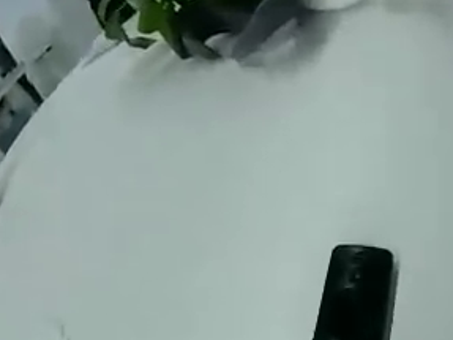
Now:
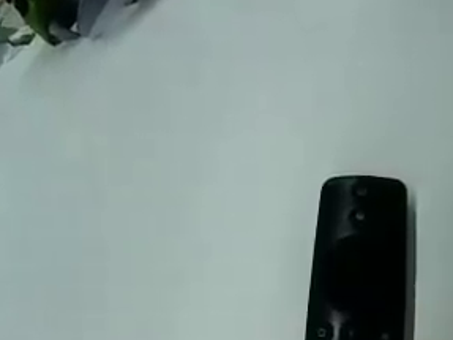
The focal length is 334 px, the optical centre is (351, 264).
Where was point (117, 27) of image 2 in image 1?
[276, 58]
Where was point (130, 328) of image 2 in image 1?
out of view
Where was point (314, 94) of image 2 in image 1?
out of view
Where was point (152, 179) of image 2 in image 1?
[434, 263]
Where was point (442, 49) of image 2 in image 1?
out of view
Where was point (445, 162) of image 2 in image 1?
out of view
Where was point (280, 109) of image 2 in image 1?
out of view
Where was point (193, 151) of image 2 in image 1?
out of view
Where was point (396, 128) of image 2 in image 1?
out of view
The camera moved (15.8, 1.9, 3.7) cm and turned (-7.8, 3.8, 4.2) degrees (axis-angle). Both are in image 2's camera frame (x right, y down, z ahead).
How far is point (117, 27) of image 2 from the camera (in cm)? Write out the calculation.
Same point in image 1: (276, 58)
Lens distortion: too large to triangulate
Depth by eye ≈ 24.8 cm
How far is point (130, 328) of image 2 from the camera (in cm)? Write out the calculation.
Same point in image 1: out of view, so can't triangulate
Depth by eye ≈ 14.6 cm
